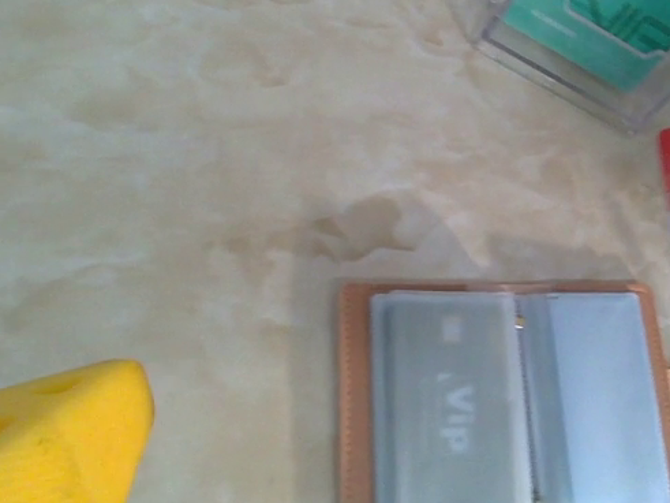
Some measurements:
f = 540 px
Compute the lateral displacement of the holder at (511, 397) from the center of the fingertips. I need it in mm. 39 mm to the right.
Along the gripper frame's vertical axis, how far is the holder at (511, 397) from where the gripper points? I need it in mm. 100 mm down.
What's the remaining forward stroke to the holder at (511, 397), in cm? ~9.4 cm.
